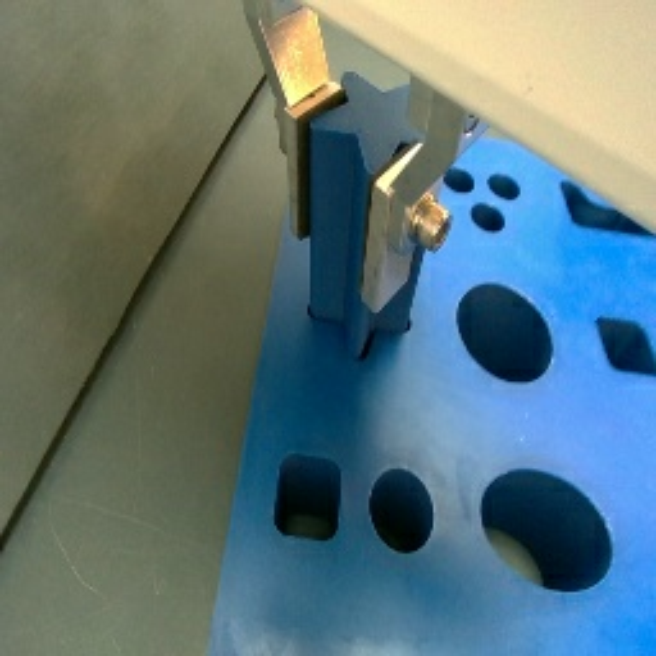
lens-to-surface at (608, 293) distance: 19 cm
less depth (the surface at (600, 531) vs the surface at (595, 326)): The surface at (600, 531)
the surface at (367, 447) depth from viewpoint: 15 cm
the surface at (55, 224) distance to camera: 21 cm
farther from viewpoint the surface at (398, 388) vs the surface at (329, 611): The surface at (398, 388)
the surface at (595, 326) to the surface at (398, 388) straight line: 10 cm
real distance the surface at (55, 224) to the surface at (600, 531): 27 cm
